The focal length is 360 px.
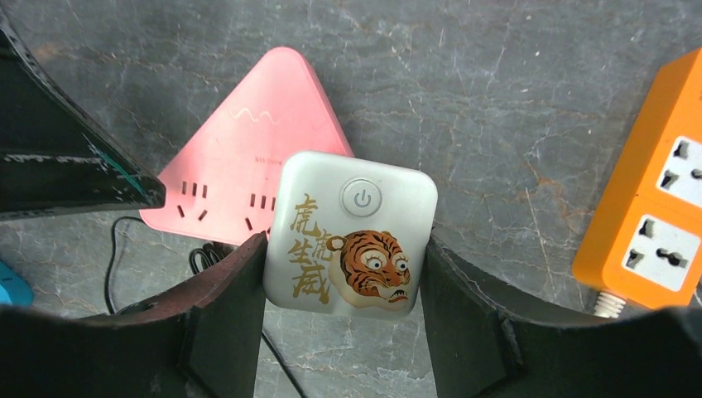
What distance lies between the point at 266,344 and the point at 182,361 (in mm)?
180

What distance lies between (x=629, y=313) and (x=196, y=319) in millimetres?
265

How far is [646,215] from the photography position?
0.658 ft

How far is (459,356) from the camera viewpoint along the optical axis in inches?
3.68

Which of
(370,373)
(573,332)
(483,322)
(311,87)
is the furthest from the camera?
(370,373)

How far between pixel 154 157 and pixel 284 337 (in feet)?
0.49

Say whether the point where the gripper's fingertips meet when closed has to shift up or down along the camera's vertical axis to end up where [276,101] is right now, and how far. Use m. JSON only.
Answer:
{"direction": "up", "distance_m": 0.071}

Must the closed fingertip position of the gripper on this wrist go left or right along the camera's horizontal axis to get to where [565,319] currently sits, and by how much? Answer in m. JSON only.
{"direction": "right", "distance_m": 0.040}

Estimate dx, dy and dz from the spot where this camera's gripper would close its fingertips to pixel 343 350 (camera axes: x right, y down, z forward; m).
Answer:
(-0.002, 0.080, 0.082)

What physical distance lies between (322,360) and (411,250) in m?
0.14

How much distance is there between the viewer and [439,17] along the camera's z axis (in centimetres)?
24.5

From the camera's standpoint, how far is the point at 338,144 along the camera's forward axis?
0.651 ft

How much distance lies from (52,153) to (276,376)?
17.6 cm

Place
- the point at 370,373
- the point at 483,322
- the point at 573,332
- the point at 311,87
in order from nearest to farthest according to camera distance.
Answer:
the point at 573,332 < the point at 483,322 < the point at 311,87 < the point at 370,373

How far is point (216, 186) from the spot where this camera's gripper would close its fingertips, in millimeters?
97

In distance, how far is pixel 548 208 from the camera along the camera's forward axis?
233 millimetres

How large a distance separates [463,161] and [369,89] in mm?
80

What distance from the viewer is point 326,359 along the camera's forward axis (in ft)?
0.76

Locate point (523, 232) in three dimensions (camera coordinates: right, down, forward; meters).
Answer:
(0.114, 0.021, 0.232)

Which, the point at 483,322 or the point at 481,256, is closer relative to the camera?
the point at 483,322

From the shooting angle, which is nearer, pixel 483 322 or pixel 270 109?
pixel 483 322

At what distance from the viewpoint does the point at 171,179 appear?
0.682ft

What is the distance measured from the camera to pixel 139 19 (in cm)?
25.3

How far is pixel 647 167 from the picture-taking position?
203 millimetres

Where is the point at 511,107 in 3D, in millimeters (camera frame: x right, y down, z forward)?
(108, -62, 239)

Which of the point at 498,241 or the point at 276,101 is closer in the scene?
the point at 276,101

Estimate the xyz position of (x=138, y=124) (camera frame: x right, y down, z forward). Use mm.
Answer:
(-147, -52, 247)
